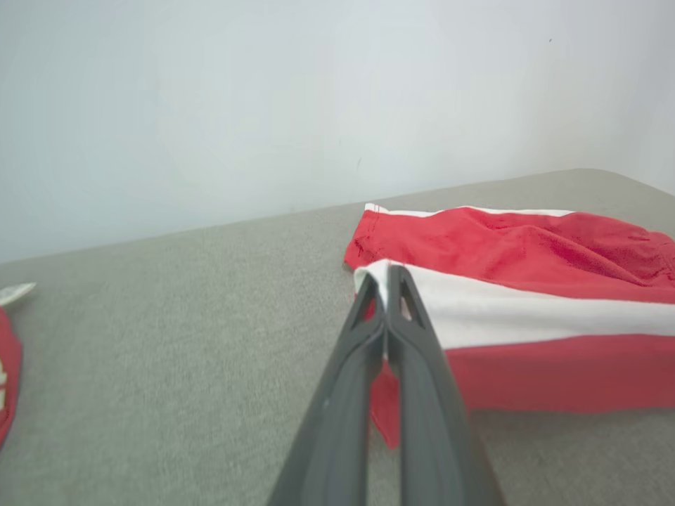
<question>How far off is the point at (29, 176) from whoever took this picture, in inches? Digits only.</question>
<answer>18.3</answer>
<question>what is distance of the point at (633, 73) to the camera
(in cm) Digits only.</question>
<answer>70.7</answer>
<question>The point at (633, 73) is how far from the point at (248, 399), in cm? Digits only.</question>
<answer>102.9</answer>
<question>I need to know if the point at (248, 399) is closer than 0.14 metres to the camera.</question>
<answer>no</answer>
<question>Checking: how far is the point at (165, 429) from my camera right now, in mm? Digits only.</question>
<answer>198</answer>
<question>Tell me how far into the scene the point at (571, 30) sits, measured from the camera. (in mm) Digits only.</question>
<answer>612</answer>
